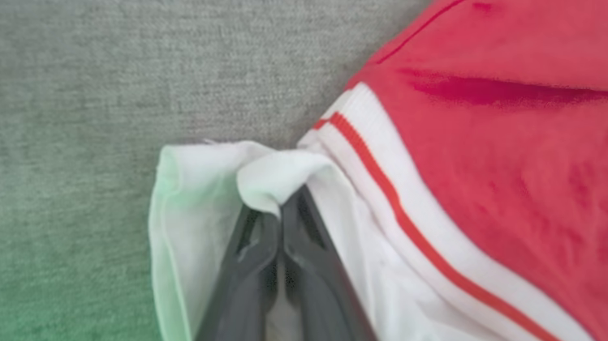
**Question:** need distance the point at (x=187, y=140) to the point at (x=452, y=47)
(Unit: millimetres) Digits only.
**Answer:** 81

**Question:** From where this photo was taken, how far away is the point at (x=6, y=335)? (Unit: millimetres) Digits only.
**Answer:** 80

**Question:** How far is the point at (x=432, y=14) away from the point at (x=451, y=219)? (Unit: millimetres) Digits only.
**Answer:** 59

